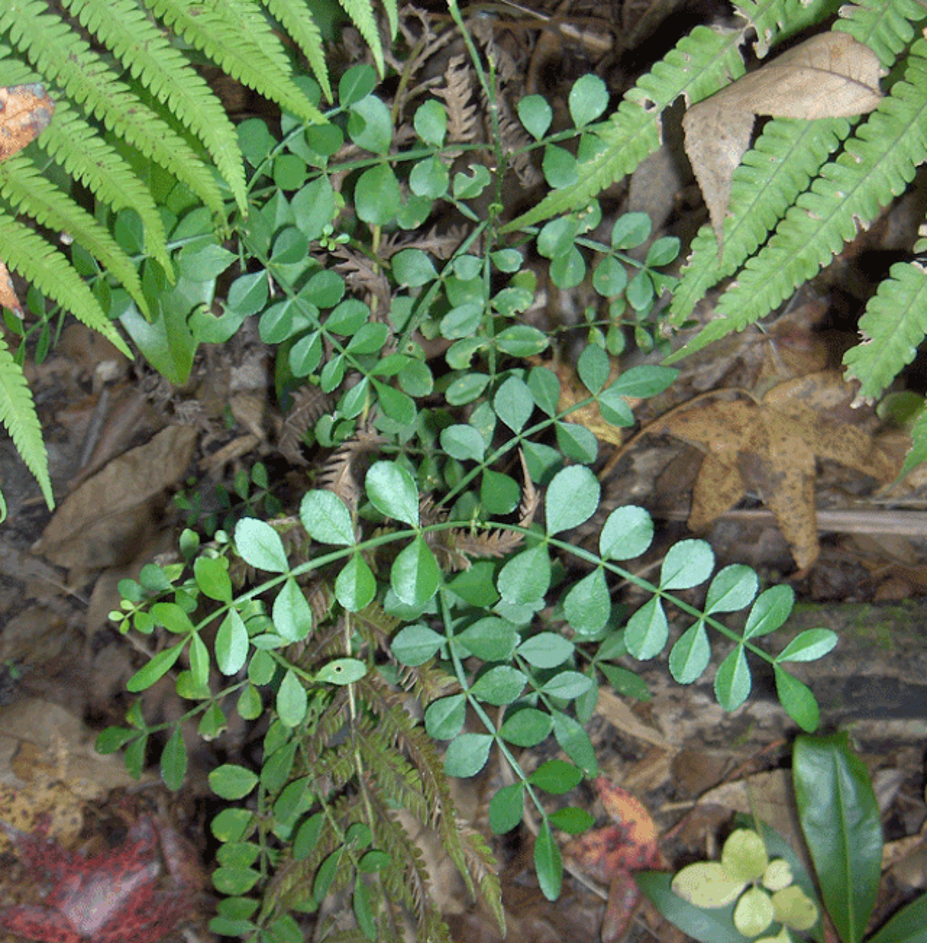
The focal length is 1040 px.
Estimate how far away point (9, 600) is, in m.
0.54
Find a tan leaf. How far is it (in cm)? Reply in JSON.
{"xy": [778, 96], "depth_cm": 30.2}
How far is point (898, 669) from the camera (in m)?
0.45
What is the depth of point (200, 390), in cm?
51.2
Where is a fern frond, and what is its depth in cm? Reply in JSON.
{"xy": [645, 116], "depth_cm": 31.2}
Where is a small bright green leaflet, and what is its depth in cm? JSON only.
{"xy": [548, 862], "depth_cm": 32.5}
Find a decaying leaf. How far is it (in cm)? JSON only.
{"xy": [777, 452], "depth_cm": 44.8}
